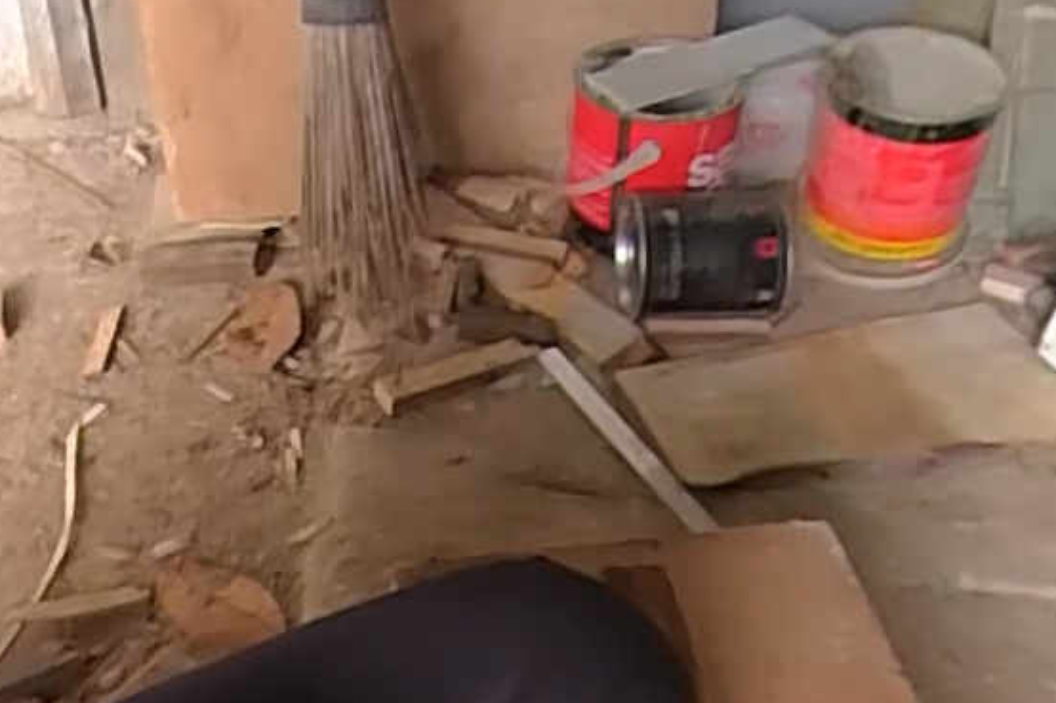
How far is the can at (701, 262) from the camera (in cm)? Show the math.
Opposite edges: (612, 254), (791, 254)
Physical size: about 15.5 cm
Size in pixels = 791 - 612 = 179 px
Focal length: about 1250 px
Depth = focal length * physical size / size in pixels = 1250 * 15.5 / 179 = 108.2 cm
